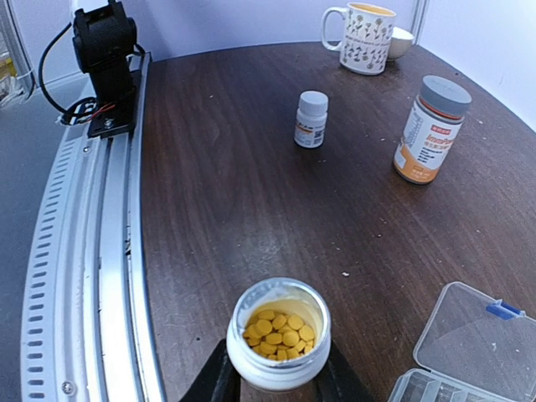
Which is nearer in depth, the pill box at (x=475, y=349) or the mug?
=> The pill box.
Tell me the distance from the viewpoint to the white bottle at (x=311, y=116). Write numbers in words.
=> Eleven inches.
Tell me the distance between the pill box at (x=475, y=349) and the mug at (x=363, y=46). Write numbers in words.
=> Eighteen inches.
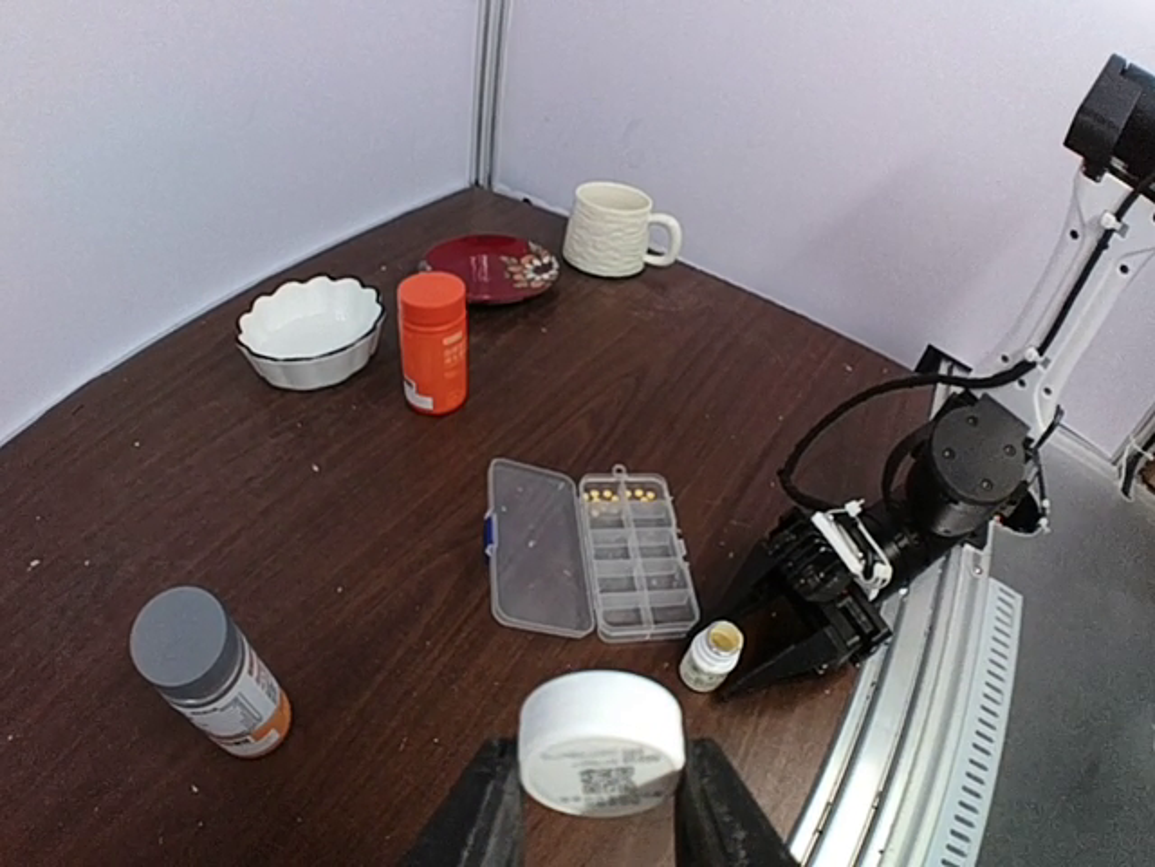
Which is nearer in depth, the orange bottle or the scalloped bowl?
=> The orange bottle.
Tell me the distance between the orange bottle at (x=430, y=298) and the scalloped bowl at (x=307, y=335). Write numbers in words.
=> Seven inches.
